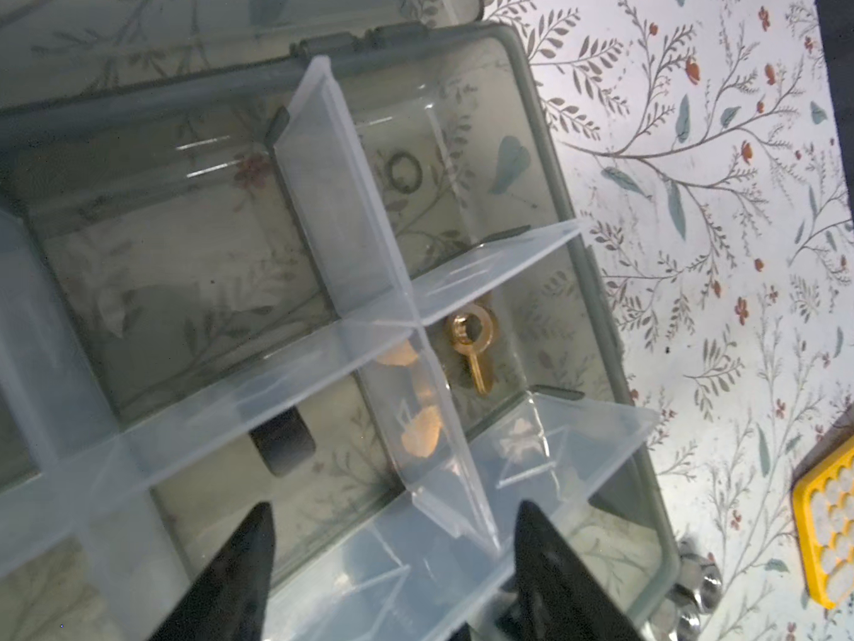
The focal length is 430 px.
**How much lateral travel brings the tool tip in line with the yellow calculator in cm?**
right by 33.6

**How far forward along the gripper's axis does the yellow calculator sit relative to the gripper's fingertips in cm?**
14.6

